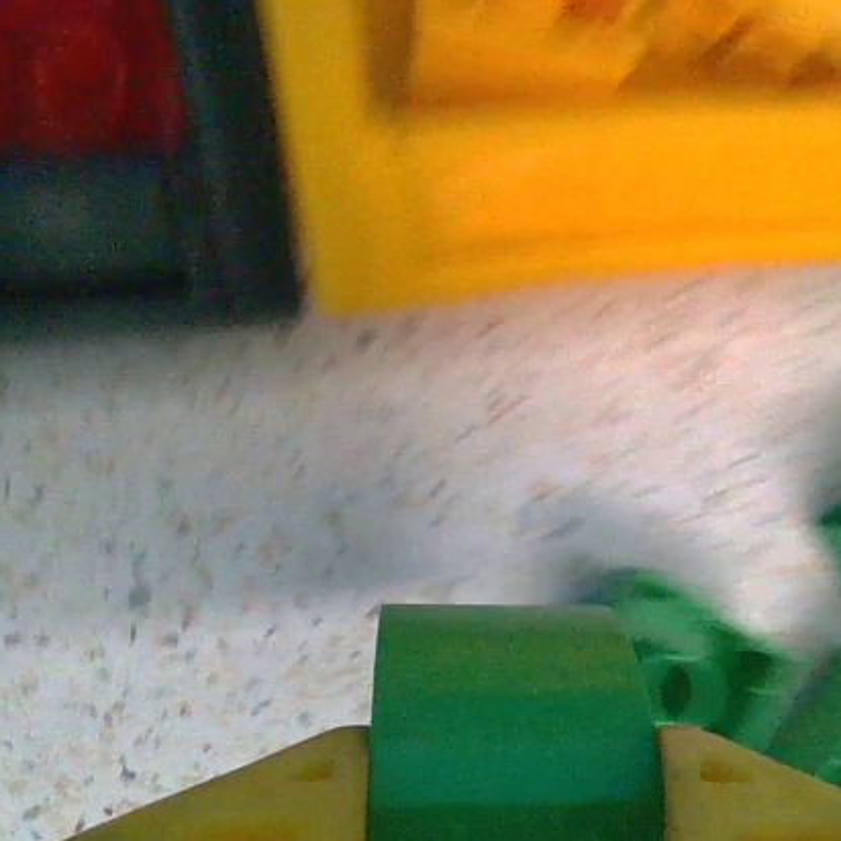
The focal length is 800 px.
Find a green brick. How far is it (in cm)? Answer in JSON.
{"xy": [515, 778], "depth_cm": 8.1}
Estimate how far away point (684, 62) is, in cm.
12.6
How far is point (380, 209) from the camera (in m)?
0.11
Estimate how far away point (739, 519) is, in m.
0.17
